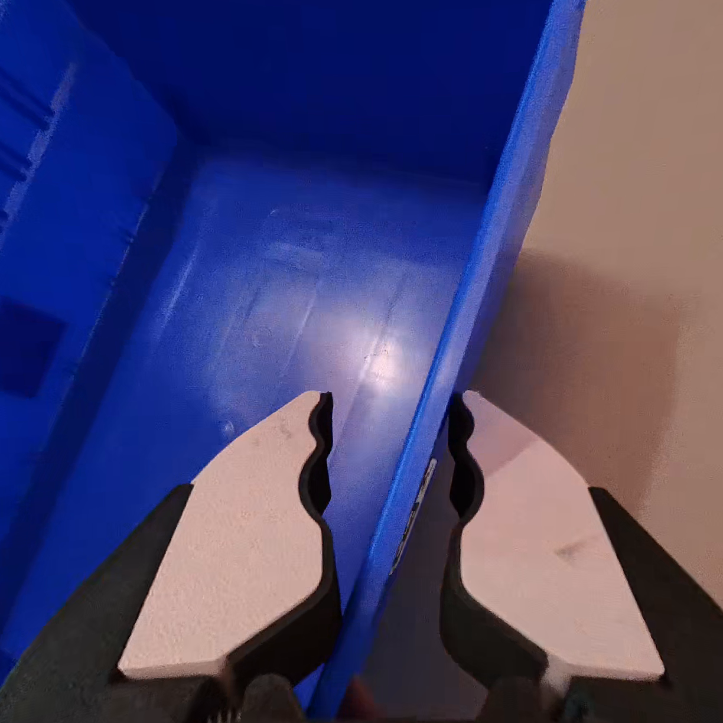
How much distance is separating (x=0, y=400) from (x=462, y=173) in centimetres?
21.8

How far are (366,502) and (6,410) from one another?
0.543ft

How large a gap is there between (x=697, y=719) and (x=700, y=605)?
0.060 feet

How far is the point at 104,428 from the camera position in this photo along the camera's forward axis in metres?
0.23

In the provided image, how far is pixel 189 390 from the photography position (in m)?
0.22

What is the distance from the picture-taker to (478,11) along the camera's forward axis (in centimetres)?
14.6

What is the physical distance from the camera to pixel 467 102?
0.568 ft

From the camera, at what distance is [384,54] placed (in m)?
0.17

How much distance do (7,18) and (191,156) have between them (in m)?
0.08

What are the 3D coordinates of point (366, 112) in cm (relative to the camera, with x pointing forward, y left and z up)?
(20.0, -0.3, 9.2)

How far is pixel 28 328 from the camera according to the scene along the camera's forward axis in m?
0.22

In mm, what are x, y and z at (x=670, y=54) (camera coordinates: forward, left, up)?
(237, -146, 139)

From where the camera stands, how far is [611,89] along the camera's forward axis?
0.787ft

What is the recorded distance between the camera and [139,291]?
0.24 m

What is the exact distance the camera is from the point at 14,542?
8.85 inches

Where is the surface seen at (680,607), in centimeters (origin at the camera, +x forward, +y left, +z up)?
(6.2, -4.7, -3.7)
